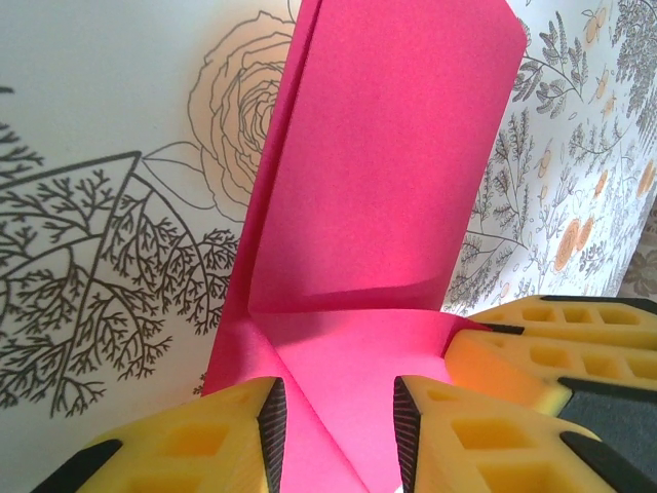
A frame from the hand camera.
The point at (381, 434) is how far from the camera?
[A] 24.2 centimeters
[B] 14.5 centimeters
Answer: B
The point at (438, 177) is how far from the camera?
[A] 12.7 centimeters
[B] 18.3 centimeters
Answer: A
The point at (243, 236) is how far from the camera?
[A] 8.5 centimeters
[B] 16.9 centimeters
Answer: A
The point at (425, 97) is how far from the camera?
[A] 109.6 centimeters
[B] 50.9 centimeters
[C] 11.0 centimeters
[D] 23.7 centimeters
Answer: C
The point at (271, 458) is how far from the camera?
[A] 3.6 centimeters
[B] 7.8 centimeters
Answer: B
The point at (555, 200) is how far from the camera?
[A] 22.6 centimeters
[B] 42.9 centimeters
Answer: A
